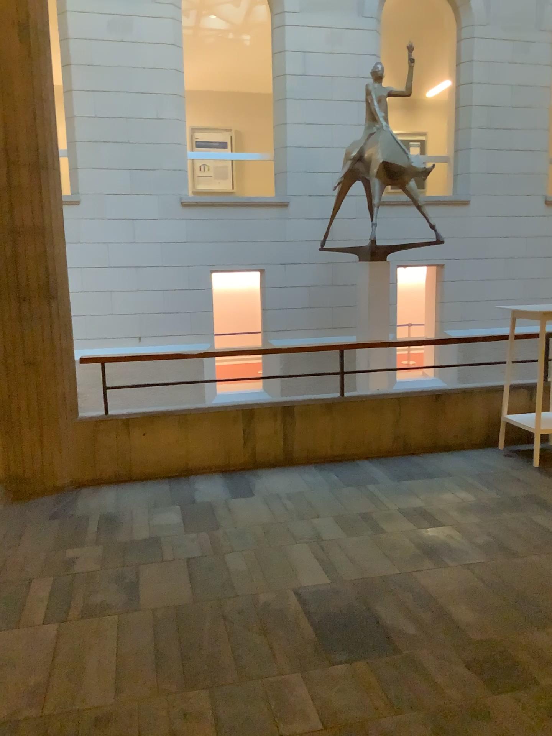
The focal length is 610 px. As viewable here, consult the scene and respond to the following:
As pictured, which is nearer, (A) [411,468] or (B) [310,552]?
(B) [310,552]

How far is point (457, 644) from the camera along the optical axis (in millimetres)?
2473

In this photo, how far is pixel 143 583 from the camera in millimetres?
2996

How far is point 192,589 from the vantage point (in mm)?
2936

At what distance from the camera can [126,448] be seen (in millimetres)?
4504

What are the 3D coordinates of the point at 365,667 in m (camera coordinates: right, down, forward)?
(0.35, 1.18, 2.34)

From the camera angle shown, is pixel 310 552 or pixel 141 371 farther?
pixel 141 371

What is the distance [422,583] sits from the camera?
2.94 meters

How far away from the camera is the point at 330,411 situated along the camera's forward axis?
4.88 metres

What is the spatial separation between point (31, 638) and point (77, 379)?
2.16 metres

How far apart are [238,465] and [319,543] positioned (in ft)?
4.70

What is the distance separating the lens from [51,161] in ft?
13.4

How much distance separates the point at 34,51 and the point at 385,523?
12.1 feet

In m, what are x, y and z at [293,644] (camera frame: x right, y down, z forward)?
(0.08, 1.16, 2.49)

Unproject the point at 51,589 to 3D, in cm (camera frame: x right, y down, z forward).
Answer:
(-109, 112, 297)

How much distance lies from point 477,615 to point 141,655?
1.44 meters

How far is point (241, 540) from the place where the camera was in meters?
3.46

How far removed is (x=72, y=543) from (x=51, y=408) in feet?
3.72

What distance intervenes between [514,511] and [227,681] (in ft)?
7.33

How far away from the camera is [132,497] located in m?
4.16
